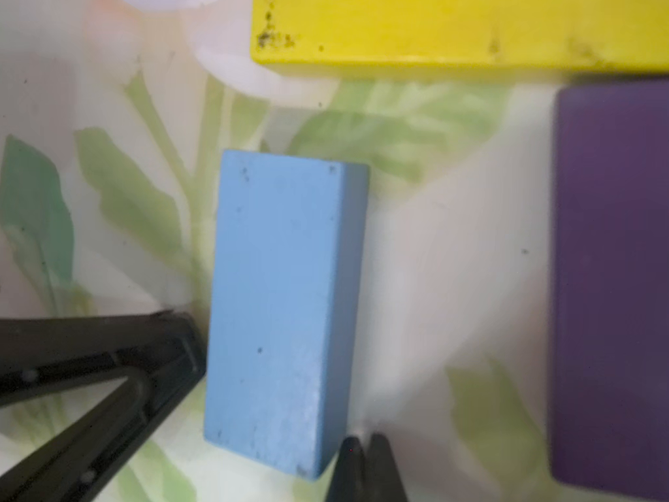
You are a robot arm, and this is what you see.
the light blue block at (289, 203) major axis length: 6.0 cm
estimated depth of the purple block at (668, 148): 6.6 cm
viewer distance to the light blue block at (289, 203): 8.8 cm
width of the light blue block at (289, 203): 3.1 cm
